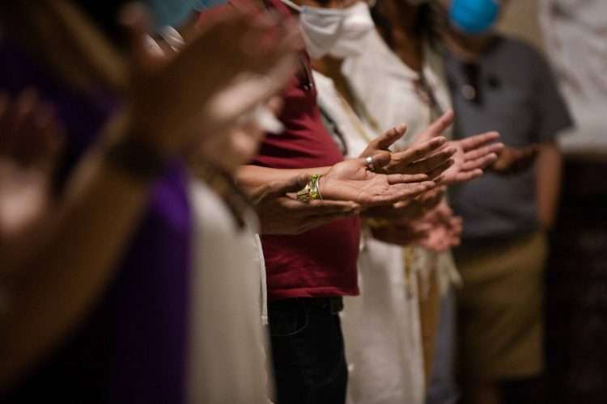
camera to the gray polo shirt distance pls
Roughly 3.3 m
